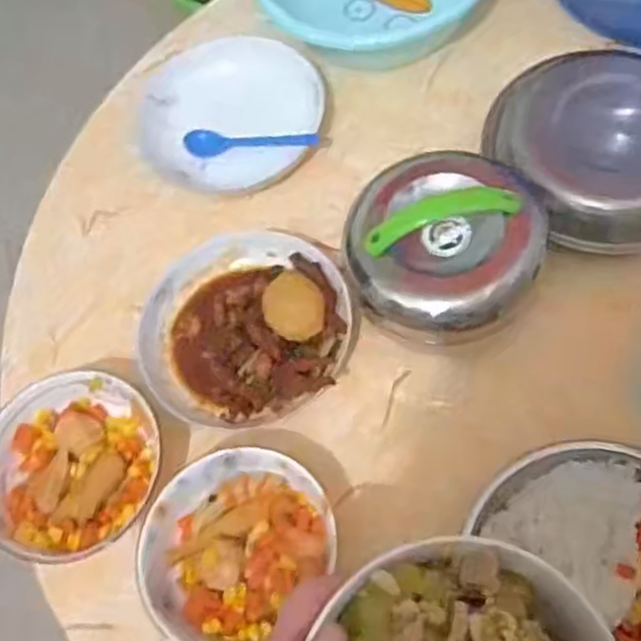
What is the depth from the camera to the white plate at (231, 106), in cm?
70.1
